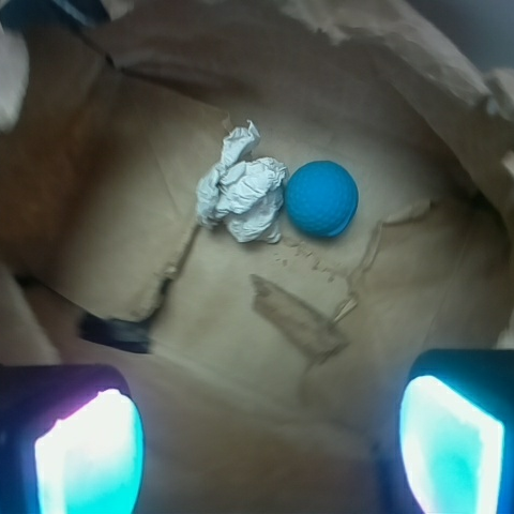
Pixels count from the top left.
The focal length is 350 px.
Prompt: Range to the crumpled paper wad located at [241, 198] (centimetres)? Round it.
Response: 18 centimetres.

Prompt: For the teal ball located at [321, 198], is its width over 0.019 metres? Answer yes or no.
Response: Yes.

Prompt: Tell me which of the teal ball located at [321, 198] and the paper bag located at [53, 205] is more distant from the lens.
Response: The paper bag.

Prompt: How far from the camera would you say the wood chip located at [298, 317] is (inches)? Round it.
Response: 8 inches.

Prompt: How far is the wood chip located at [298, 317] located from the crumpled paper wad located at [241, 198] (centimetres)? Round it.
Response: 8 centimetres.

